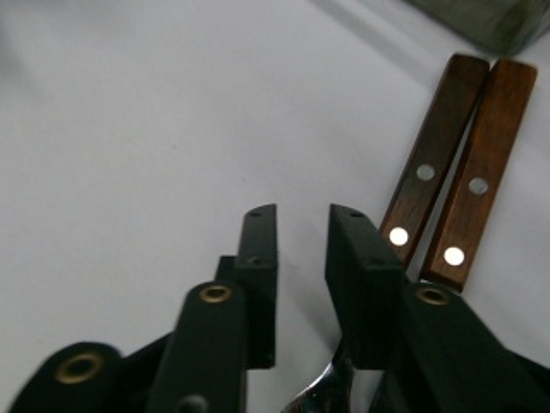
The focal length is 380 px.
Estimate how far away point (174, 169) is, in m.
0.156
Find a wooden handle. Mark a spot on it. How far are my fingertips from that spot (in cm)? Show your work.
Where the fingertips would meet: pixel (293, 228), depth ≈ 11.2 cm
Wooden handle: pixel (509, 88), depth ≈ 14.1 cm
Forward = object depth − fingertip depth = 14.1 − 11.2 = 2.9 cm
Right of the fingertips ≈ 8.4 cm
Down from the fingertips ≈ -5.1 cm
Straight-line distance = √(forward² + right² + down²) = √(2.9² + 8.4² + (-5.1)²) = 10.2 cm
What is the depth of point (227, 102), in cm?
16.7
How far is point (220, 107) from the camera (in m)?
0.167
